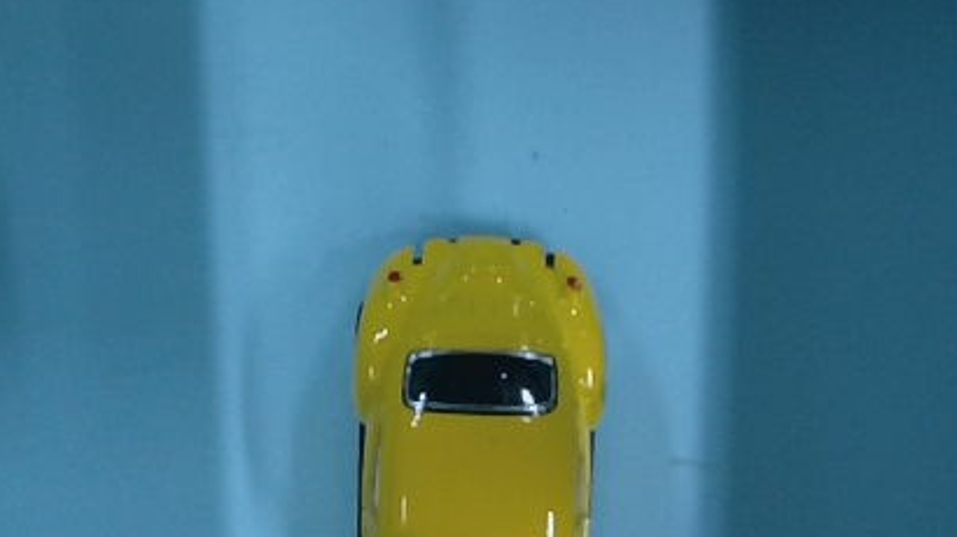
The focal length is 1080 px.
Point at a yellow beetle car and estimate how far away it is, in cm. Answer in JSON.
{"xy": [477, 330], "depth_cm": 20.2}
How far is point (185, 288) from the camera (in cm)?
22.7
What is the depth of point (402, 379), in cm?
19.9
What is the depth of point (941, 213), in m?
0.229
